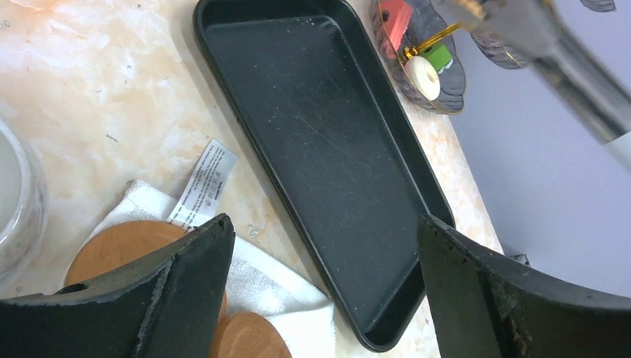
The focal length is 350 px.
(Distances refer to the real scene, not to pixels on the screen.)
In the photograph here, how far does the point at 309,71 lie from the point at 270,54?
0.051 metres

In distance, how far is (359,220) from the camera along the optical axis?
1.205 feet

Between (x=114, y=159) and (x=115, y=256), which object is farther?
(x=114, y=159)

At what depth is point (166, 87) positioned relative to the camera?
0.263 meters

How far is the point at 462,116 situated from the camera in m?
0.667

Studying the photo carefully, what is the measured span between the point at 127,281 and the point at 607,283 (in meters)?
0.768

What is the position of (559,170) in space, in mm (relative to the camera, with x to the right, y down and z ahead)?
(421, -15, 588)

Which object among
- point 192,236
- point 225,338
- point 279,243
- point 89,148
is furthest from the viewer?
point 279,243

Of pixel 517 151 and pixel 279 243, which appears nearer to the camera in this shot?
pixel 279 243

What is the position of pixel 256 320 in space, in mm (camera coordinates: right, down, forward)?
(-39, 93, 233)

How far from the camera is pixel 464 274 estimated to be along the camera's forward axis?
9.7cm

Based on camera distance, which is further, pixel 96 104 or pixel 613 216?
pixel 613 216

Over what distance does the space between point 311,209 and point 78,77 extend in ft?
0.663

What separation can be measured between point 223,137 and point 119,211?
0.330 ft

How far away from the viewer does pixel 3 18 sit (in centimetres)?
20.6

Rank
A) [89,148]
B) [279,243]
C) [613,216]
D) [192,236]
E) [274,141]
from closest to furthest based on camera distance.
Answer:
[192,236], [89,148], [279,243], [274,141], [613,216]

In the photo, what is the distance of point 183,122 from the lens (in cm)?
26.5

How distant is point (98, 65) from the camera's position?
234 millimetres

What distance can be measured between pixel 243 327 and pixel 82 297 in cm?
16.7

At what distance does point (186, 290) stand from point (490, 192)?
2.258 ft

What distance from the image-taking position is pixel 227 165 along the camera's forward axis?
279 mm

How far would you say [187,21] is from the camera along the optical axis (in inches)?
11.44

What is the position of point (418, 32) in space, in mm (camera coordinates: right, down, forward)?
(171, -241, 572)
